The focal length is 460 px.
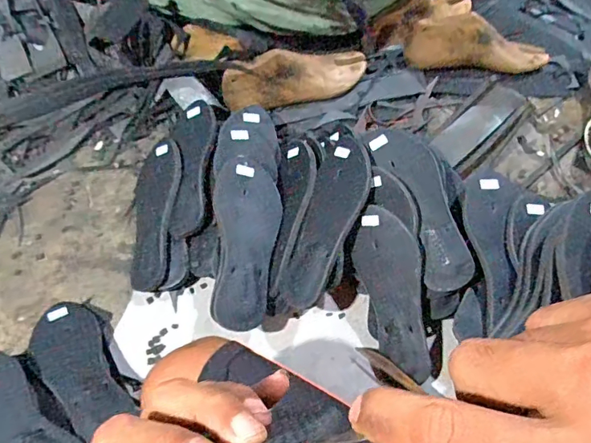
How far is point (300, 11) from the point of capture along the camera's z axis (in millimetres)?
776

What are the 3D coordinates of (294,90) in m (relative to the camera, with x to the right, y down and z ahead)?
(-0.001, -0.218, 0.772)

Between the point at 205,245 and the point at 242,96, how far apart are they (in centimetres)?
25.5

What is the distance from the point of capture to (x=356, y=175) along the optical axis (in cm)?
61.8

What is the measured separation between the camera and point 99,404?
0.593m

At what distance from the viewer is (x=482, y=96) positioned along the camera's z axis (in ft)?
2.293

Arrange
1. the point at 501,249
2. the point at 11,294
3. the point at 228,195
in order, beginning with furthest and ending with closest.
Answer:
the point at 11,294 > the point at 228,195 > the point at 501,249

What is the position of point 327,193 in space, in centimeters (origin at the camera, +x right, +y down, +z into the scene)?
(4.4, -3.8, 63.8)

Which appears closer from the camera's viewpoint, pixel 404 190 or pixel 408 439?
pixel 408 439

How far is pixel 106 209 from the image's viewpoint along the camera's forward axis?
779 mm

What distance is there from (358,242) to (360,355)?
15.4cm

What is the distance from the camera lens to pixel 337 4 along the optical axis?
740 mm

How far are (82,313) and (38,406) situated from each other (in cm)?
14.1

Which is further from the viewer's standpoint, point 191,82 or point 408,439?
point 191,82

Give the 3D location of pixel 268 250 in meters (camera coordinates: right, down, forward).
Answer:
(-0.037, 0.041, 0.650)

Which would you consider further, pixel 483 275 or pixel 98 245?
pixel 98 245

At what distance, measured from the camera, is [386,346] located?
59.9cm

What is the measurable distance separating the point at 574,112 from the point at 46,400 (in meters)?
0.894

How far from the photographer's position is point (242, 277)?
0.628m

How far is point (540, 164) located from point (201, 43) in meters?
0.588

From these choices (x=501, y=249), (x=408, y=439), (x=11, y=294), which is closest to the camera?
(x=408, y=439)

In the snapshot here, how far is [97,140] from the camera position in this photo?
32.36 inches

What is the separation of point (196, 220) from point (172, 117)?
8.54 inches
